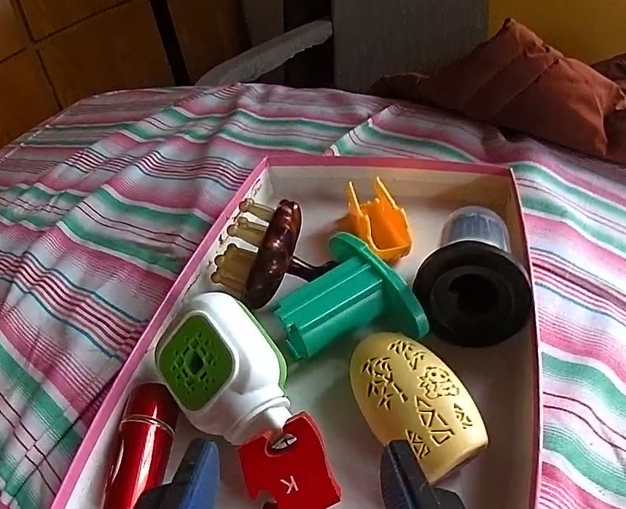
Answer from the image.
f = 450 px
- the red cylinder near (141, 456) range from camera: 169 millimeters.
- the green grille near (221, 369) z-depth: 174 millimeters.
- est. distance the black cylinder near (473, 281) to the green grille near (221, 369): 119 millimeters.
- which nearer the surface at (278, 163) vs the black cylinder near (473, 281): The black cylinder near (473, 281).
